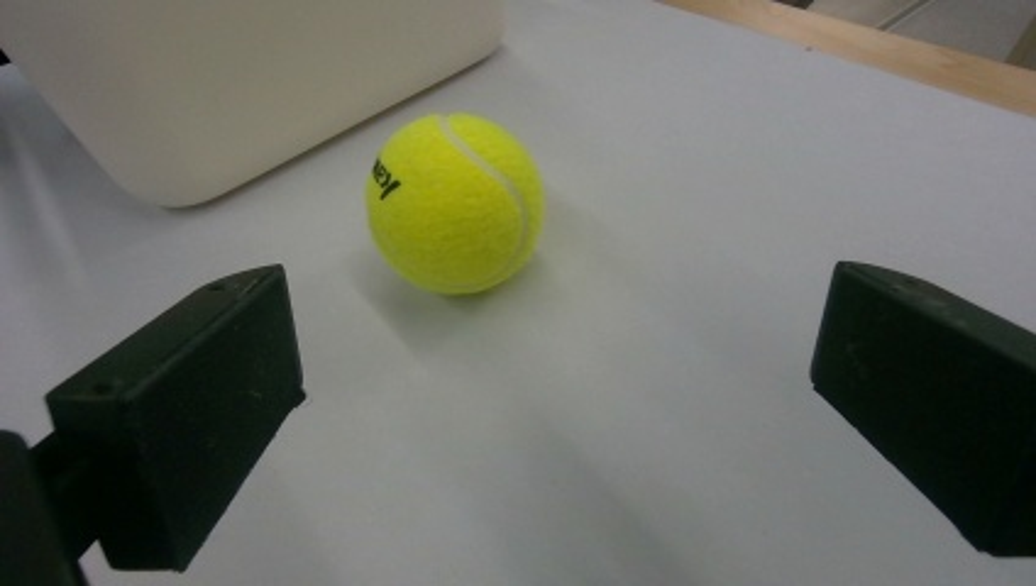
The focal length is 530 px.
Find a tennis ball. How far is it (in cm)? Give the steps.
Location: (458, 201)
Opposite edges: (454, 113), (454, 294)
Apparent size = 294 - 113 = 181 px
Physical size: about 6.4 cm
Depth = focal length * physical size / apparent size = 530 * 6.4 / 181 = 18.7 cm
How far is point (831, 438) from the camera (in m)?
0.167
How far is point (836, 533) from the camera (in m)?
0.149
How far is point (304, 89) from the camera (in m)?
0.258
